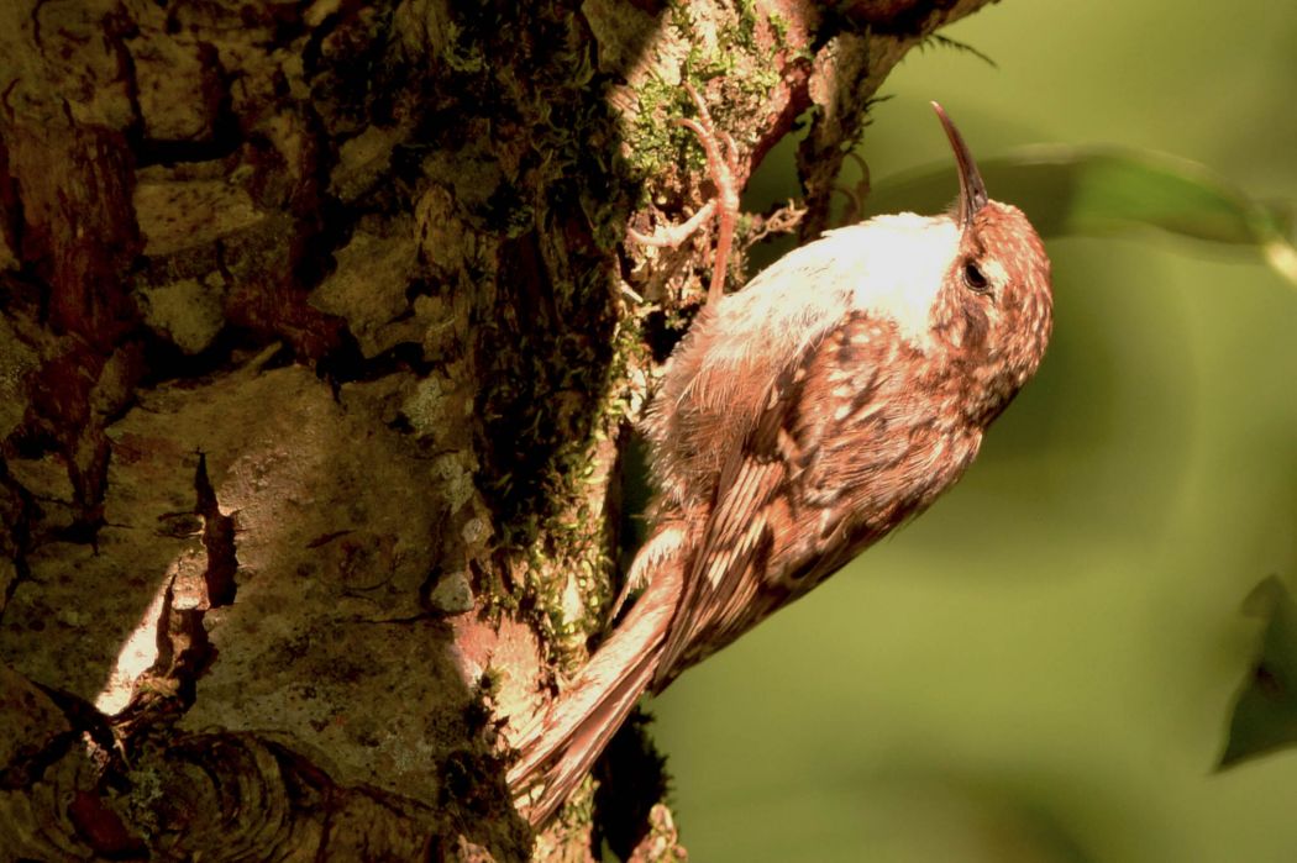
| distance from camera to pixel <184, 379> | 19 centimetres |
| distance camera to the bird | 26 centimetres |
| estimated depth of pixel <697, 416> | 26 centimetres |
| range to pixel <271, 374> | 19 centimetres |
| Euclidean pixel <184, 379>–the bird @ <803, 436> | 10 centimetres |
